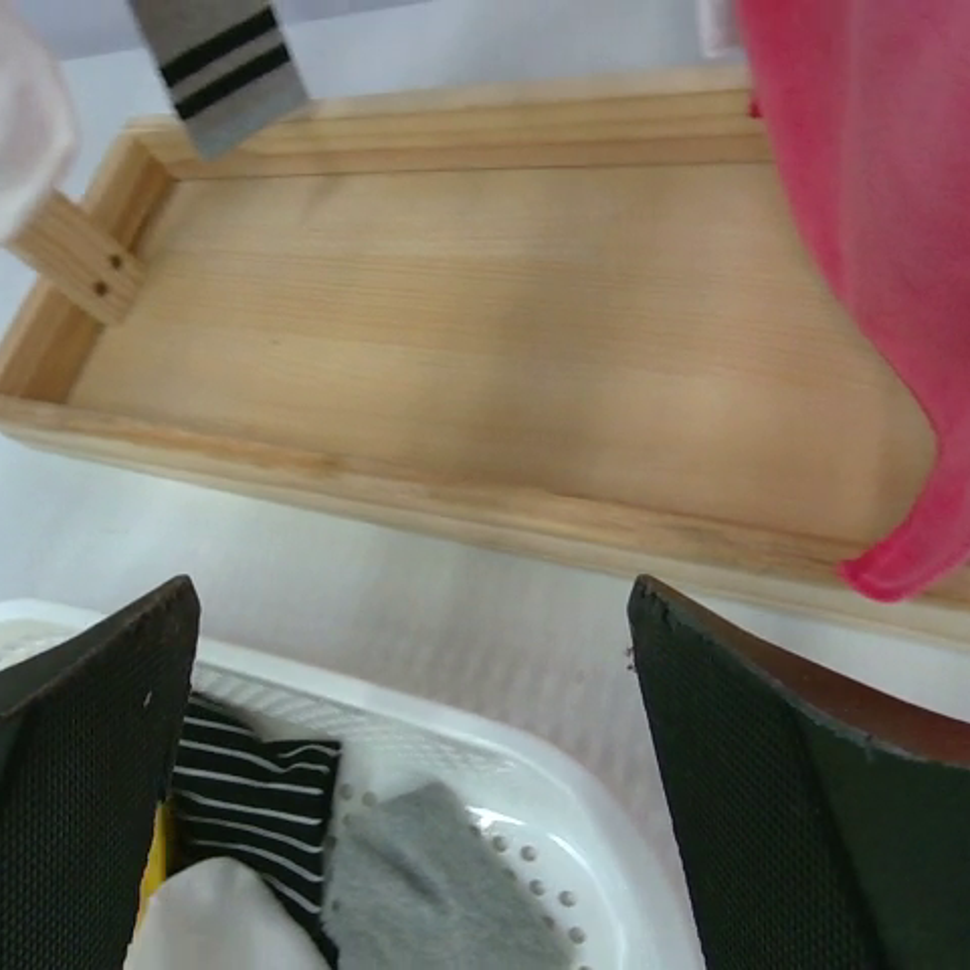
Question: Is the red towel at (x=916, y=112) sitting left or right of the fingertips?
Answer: Right

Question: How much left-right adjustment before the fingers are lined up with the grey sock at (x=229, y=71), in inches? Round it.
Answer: 4 in to the left

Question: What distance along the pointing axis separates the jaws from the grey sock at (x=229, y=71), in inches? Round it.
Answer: About 14 in

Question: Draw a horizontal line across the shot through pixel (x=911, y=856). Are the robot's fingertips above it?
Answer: Yes

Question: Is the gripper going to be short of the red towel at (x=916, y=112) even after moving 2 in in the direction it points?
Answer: Yes

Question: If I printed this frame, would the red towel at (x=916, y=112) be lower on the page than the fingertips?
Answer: No

